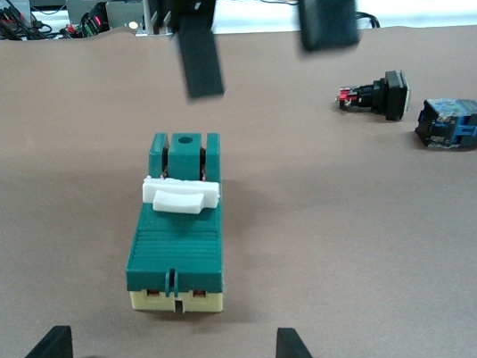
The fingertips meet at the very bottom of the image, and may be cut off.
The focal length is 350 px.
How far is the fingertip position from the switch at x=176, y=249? 47 mm
